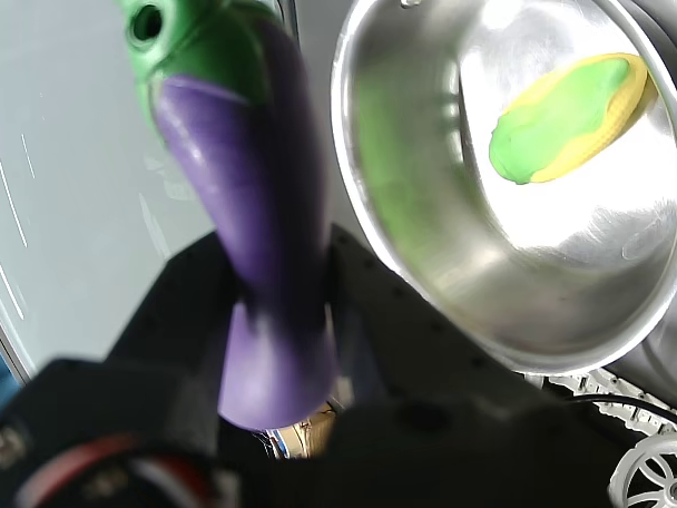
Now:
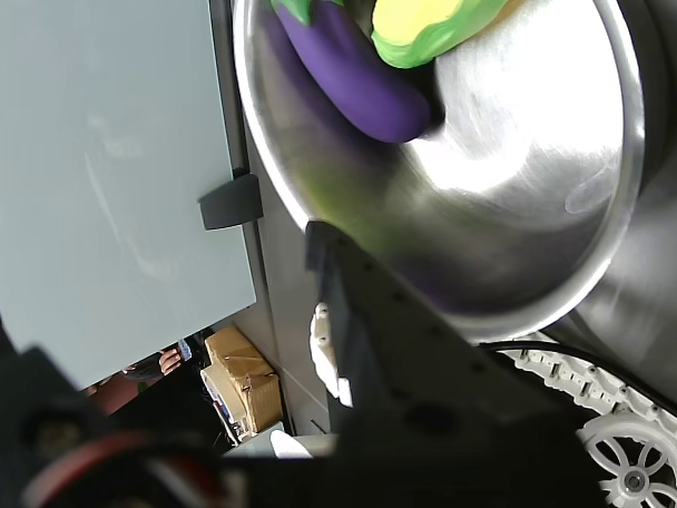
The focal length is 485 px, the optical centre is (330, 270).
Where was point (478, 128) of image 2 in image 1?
[546, 184]
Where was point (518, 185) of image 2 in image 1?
[581, 236]
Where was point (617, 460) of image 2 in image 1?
[663, 474]
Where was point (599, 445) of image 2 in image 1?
[648, 461]
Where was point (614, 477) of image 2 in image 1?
[661, 488]
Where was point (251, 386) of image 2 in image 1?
[310, 422]
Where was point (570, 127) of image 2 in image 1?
[627, 184]
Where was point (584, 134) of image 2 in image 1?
[638, 189]
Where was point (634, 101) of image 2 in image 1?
out of view
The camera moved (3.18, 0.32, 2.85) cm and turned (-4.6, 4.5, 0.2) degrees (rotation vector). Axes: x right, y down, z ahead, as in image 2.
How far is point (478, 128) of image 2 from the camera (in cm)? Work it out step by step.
In image 1: (546, 184)
Lens distortion: too large to triangulate
Depth ~ 26.0 cm
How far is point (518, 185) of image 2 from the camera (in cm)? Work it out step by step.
In image 1: (581, 236)
Lens distortion: too large to triangulate
Depth ~ 25.3 cm
